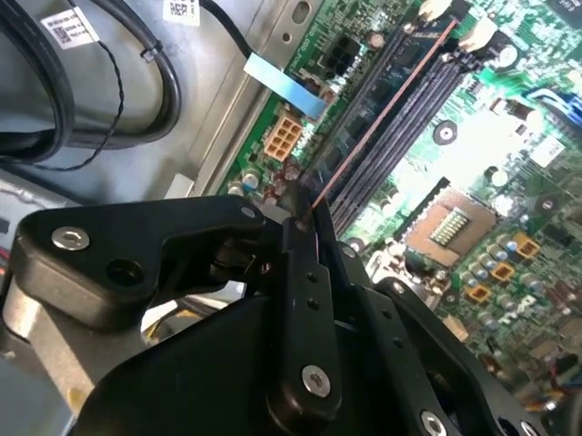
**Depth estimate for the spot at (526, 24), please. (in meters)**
Around 0.150 meters

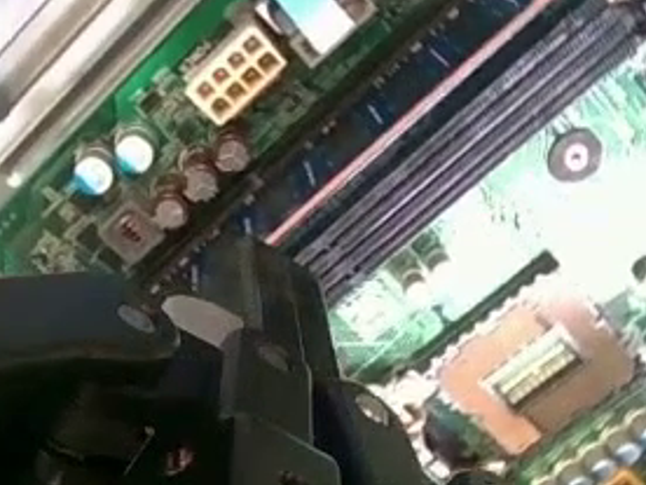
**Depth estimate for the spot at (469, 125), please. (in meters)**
Around 0.199 meters

